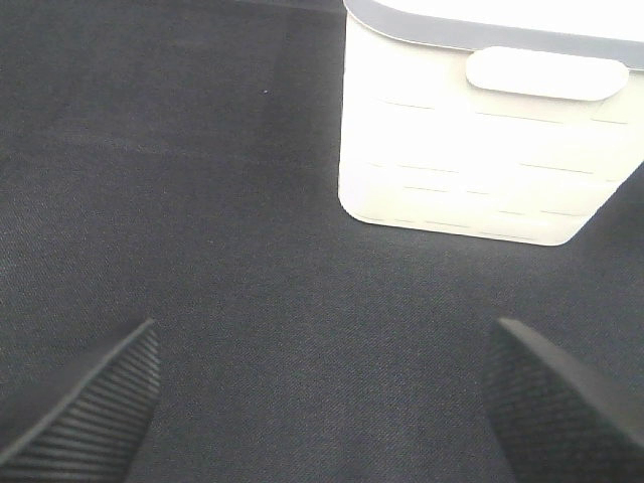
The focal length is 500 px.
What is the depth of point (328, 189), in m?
0.48
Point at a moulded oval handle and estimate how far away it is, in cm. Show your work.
Pixel: (506, 69)
Endpoints: (466, 65), (626, 84)
Span in pixels = √((626 − 466)² + (84 − 65)²) = 161 px
True span ≈ 9.2 cm
Distance = focal length × true span ÷ span in pixels = 500 × 9.2 ÷ 161 = 28.6 cm
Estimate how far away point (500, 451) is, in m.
0.34
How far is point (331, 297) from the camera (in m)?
0.41
